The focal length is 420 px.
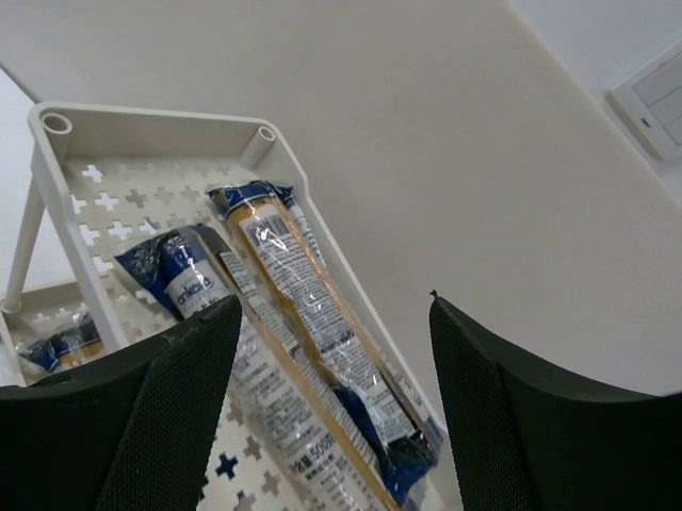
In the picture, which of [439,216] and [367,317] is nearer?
[367,317]

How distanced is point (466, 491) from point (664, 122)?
1.308ft

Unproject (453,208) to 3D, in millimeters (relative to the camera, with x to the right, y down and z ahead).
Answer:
(108, -47, 439)

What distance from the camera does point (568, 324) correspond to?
1.478 ft

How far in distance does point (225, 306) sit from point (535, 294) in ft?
1.30

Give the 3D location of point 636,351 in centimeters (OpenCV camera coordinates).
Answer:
(30.1, 10.4, 43.4)

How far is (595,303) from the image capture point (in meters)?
0.43

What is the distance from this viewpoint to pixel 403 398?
320mm

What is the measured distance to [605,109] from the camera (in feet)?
1.23

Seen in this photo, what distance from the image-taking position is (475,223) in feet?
1.44

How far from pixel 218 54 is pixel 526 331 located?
0.47 metres

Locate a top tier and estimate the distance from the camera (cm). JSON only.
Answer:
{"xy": [132, 204], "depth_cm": 30.8}

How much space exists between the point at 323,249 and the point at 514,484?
0.31 meters

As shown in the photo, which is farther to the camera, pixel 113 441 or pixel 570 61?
pixel 570 61

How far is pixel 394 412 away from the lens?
12.13 inches

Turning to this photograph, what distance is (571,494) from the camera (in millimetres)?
58

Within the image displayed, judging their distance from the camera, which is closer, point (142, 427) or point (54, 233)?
point (142, 427)

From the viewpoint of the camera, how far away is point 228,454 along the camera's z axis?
0.26 meters
